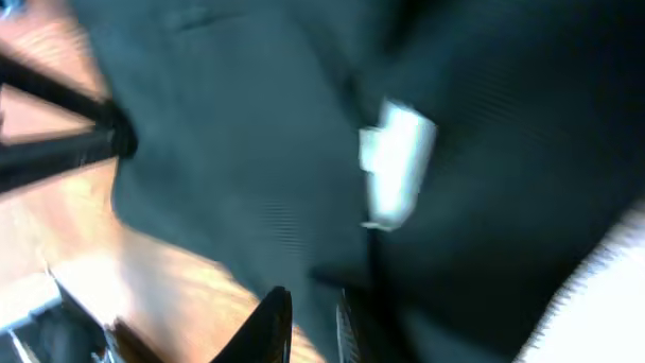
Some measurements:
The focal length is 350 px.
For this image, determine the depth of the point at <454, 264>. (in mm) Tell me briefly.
117 millimetres from the camera.

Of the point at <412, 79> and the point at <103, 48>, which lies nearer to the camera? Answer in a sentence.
The nearer one is the point at <412, 79>.

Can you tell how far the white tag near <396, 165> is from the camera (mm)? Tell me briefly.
119 millimetres, roughly.

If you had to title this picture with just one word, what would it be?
Fabric

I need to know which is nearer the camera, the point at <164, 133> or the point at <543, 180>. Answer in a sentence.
The point at <543, 180> is closer to the camera.

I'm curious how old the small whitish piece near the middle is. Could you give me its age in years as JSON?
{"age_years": null, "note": "can't tell from the photo"}

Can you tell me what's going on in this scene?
This is a blurry close-up of dark, folded cloth with a small whitish tag-like piece on it. Black gripper parts reach in from the left and the bottom, and a warm tan surface shows underneath. Something bright white is partly visible at the lower right.

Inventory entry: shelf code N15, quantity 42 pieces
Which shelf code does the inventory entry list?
Shelf code N15

